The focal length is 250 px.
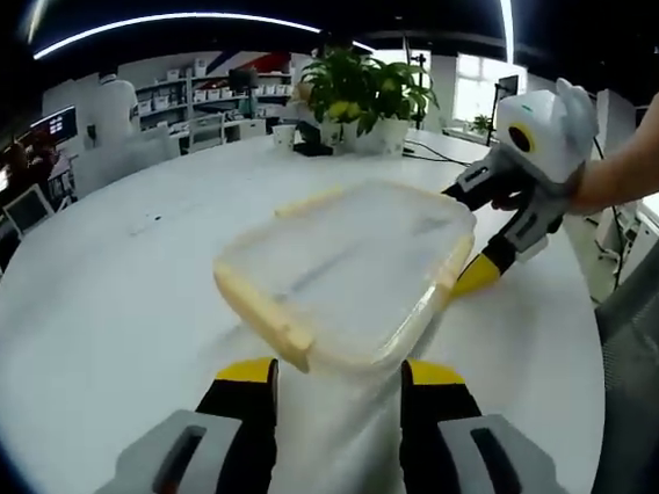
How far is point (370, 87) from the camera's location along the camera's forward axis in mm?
542

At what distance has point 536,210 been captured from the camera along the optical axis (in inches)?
5.57

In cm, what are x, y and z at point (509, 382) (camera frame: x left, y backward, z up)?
(-12.3, -11.5, -9.4)

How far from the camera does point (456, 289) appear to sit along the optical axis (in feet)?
0.588

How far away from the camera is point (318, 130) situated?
28.64 inches

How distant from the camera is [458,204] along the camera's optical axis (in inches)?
7.30

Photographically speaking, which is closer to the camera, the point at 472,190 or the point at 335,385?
the point at 335,385

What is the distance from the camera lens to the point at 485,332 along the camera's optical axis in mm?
156

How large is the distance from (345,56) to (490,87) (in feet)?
18.147

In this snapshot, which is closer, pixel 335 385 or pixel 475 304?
pixel 335 385

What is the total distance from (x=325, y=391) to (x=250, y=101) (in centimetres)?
494.2

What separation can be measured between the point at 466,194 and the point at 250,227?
245 mm

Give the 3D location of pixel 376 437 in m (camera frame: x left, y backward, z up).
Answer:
(-0.024, -0.101, -0.103)

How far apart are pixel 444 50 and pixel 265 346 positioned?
6.514 m

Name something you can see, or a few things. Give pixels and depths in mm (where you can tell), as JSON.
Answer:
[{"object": "container", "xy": [345, 268]}, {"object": "round white table", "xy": [114, 296]}, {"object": "potted plant", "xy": [364, 91], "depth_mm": 547}]

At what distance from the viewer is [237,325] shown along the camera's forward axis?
6.63 inches

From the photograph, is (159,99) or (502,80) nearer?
(502,80)

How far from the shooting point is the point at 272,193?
1.286 ft
